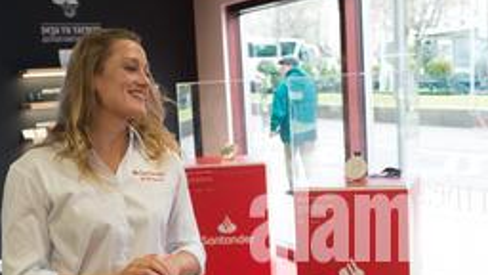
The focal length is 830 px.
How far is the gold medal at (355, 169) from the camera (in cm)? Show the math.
Edges: (356, 152), (356, 183)
True size ≈ 11.7 cm
Size in pixels = 183 − 152 = 31 px
Distance from the camera = focal length × true size / size in pixels = 830 × 11.7 / 31 = 313.3 cm
